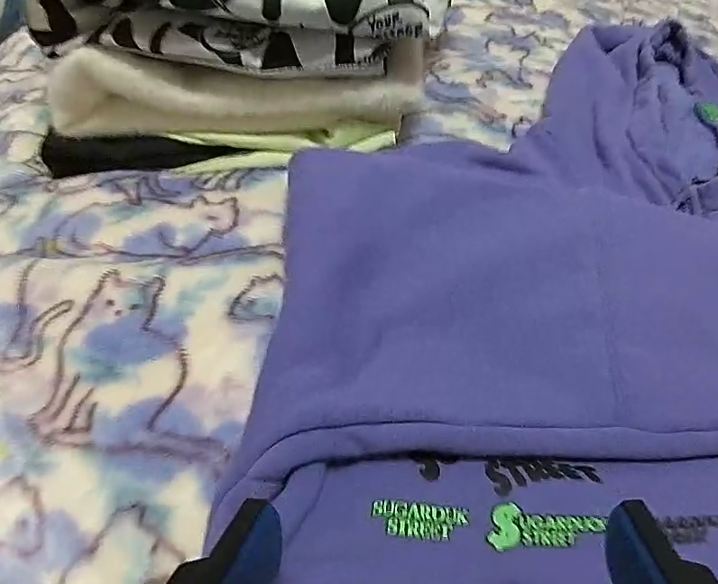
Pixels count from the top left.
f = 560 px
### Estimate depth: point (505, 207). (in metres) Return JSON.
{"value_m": 0.280}

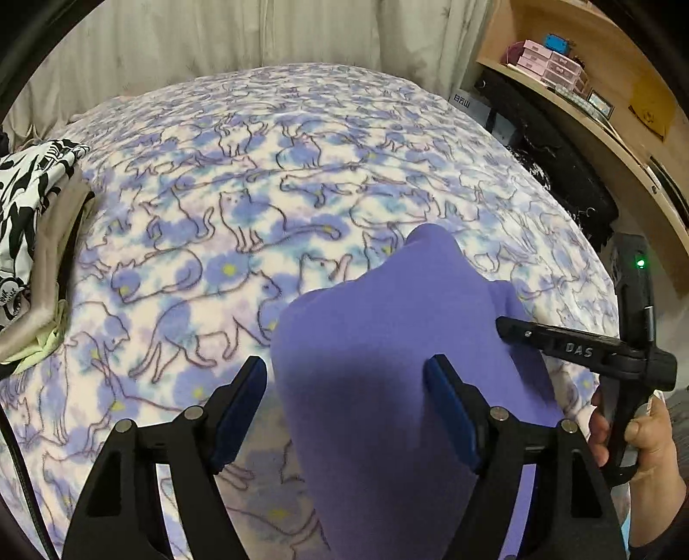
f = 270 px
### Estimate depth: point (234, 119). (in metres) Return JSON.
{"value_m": 0.384}

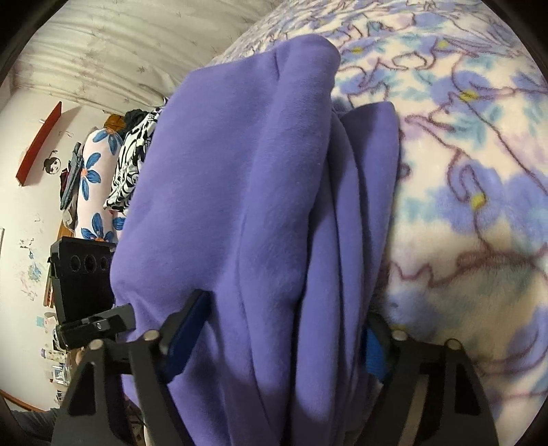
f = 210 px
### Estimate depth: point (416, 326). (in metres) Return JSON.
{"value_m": 0.075}

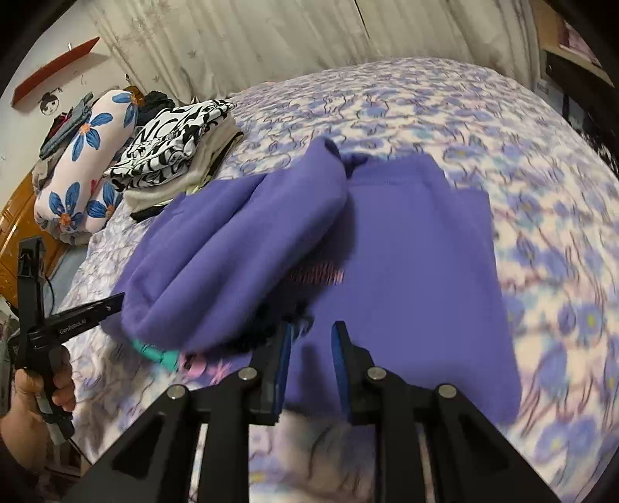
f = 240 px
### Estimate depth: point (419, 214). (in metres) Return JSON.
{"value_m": 0.203}

